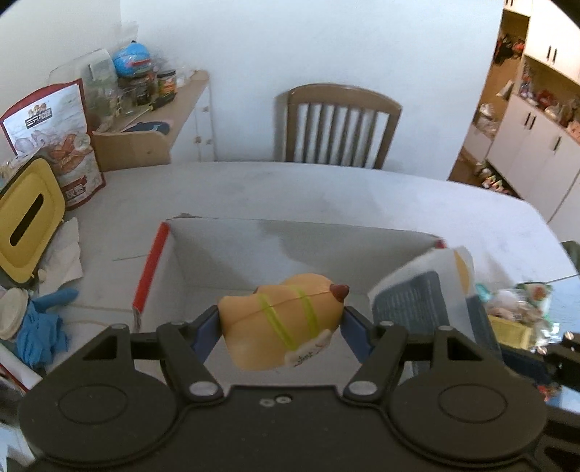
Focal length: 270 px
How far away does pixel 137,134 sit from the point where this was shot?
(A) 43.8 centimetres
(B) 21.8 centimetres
A
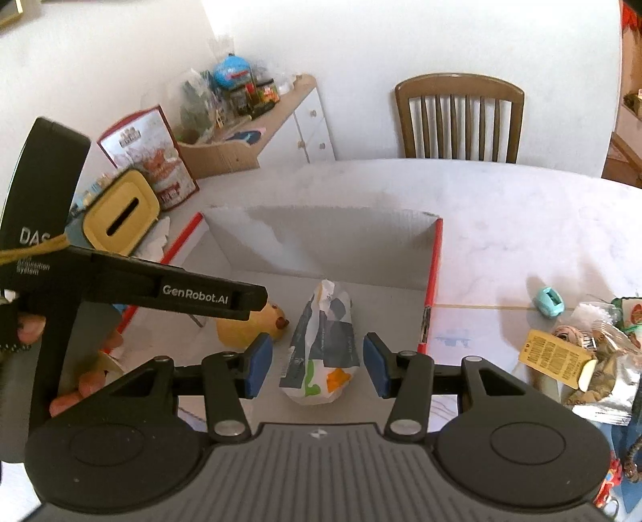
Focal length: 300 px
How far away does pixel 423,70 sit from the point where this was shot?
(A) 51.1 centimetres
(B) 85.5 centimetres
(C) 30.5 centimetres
B
